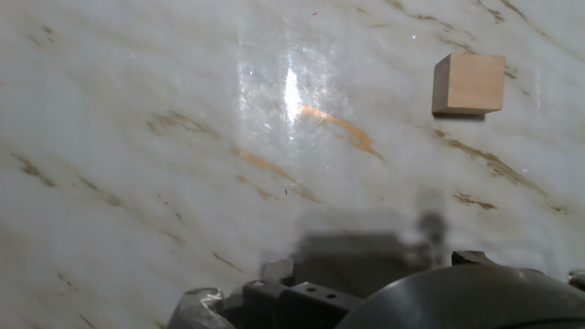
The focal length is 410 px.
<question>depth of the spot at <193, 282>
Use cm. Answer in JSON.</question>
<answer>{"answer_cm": 42.8}</answer>
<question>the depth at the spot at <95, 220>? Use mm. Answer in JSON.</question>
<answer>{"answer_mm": 427}</answer>
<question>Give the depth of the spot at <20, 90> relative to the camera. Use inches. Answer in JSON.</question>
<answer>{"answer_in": 16.7}</answer>
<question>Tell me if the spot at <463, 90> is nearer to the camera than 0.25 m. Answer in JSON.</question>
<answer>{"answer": false}</answer>
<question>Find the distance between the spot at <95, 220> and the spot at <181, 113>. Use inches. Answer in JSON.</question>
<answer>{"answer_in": 5.5}</answer>
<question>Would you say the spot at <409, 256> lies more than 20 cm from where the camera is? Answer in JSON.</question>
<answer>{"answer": true}</answer>
